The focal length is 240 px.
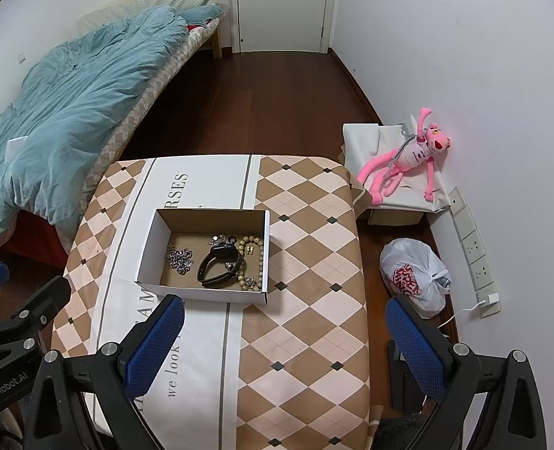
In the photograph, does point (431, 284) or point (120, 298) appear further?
point (431, 284)

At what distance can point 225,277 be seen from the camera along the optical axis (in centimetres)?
33.9

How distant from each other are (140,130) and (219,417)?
1537 millimetres

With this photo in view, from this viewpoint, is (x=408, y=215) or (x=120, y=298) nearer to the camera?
(x=120, y=298)

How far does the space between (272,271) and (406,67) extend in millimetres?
1082

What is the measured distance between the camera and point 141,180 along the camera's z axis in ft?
1.523

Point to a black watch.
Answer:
(217, 263)

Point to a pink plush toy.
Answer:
(408, 157)

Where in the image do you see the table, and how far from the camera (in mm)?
(314, 259), 379 mm

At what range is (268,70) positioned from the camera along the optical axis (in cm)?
167.9

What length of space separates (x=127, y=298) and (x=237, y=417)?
253 mm

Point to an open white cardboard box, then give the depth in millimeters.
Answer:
(151,242), 325 millimeters

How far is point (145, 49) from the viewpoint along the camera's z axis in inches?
27.23

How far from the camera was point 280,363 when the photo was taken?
0.296 metres

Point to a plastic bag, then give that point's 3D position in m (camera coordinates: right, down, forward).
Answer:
(414, 275), at (0.398, 0.146, 0.614)

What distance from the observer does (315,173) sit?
0.473 meters

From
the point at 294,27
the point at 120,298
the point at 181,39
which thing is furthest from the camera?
the point at 294,27

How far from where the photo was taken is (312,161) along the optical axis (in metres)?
0.490

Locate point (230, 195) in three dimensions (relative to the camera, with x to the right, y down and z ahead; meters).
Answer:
(-0.086, -0.054, 0.443)

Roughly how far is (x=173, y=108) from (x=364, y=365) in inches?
65.99

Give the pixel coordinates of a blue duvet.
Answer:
[58,118]

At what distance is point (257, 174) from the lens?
47.0 centimetres

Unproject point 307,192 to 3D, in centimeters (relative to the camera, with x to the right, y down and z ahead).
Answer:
(5.7, -6.0, 44.7)
